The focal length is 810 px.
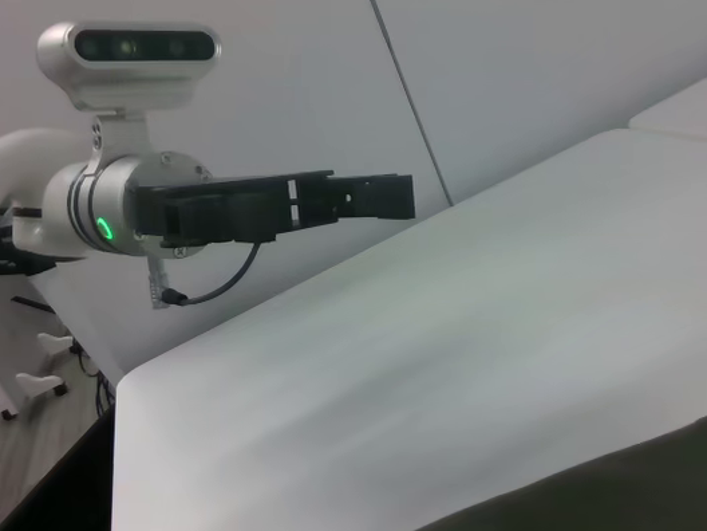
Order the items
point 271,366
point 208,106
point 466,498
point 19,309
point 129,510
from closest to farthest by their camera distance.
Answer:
point 466,498 → point 129,510 → point 271,366 → point 208,106 → point 19,309

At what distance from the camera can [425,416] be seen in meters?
0.520

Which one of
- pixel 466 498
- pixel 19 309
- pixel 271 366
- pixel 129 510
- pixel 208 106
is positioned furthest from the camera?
pixel 19 309

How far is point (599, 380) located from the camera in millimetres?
474

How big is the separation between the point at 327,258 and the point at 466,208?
0.158m

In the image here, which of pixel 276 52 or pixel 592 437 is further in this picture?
pixel 276 52

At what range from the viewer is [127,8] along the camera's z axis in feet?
2.493

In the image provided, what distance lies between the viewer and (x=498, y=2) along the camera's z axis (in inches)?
32.98

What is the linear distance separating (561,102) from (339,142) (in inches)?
9.85

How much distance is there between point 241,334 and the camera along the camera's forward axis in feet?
2.598

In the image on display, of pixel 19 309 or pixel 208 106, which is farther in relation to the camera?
pixel 19 309

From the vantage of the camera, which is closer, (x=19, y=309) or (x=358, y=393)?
(x=358, y=393)

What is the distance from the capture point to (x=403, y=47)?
2.721ft

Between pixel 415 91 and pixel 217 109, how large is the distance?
20.4 centimetres

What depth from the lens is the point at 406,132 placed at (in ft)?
2.806

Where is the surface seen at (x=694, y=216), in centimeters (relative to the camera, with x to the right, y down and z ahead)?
(25.8, -3.7, 61.3)

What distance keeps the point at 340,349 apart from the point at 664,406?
11.55 inches

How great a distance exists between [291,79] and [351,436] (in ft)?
1.352

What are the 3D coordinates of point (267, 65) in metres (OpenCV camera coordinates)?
(-0.085, -0.197, 0.804)

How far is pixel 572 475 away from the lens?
15.34 inches

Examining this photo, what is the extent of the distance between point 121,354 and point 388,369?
0.367 meters

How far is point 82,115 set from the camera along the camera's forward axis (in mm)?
772

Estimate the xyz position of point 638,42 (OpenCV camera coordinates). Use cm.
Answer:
(30.9, -24.2, 88.5)
